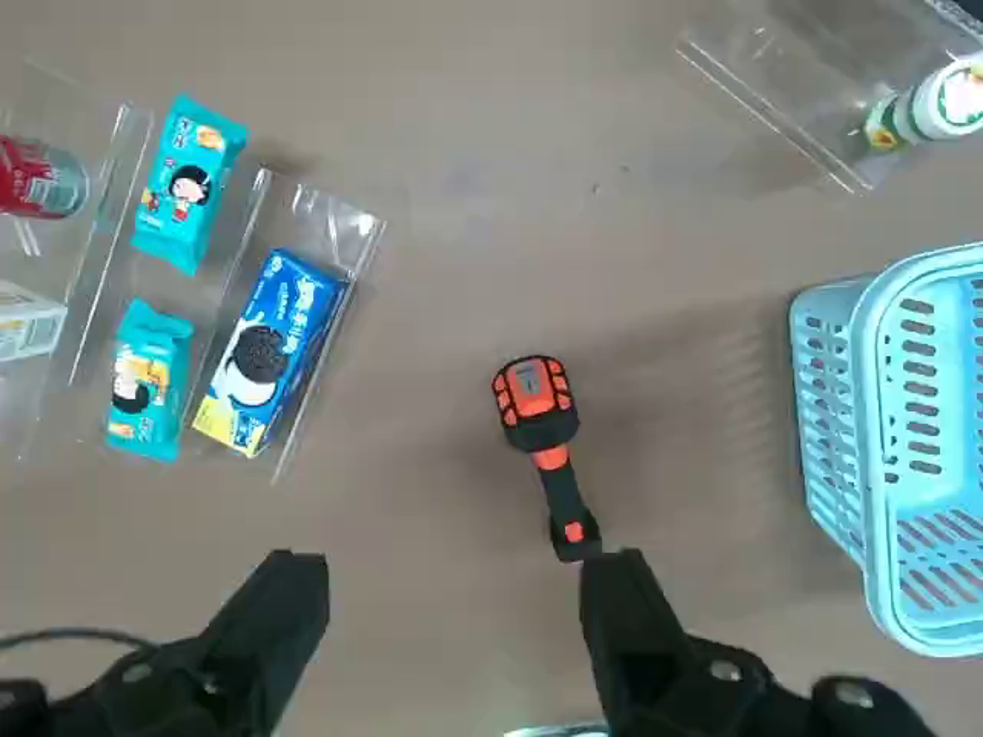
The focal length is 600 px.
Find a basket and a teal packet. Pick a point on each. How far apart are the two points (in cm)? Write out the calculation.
Basket: pixel (871, 502), depth: about 45.2 cm
Teal packet: pixel (203, 142), depth: about 43.9 cm
Difference across the image: about 57.4 cm
Depth difference = 45.2 - 43.9 = 1.3 cm
Distance = sqrt(difference across the image^2 + depth difference^2) = sqrt(57.4^2 + 1.3^2) = 57.4 cm
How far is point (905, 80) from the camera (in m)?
0.549
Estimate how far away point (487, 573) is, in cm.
64.9
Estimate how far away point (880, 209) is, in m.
0.575
